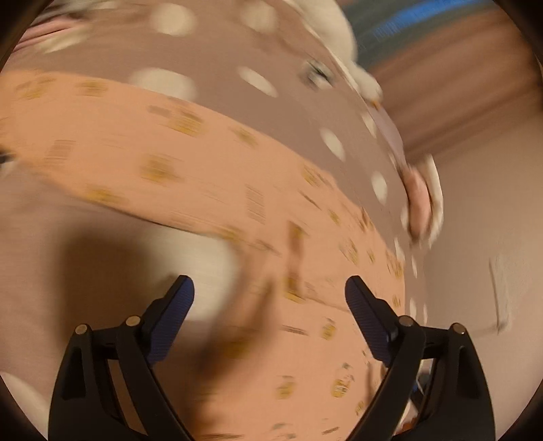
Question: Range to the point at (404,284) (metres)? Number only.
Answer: 0.386

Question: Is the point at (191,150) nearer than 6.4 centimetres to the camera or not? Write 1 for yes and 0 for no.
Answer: 0

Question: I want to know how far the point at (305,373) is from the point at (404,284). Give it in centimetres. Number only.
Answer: 35.8

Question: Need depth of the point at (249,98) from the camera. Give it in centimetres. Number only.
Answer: 23.8

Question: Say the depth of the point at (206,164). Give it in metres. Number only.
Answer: 0.160

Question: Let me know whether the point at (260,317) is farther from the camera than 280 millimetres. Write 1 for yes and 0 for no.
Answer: 0

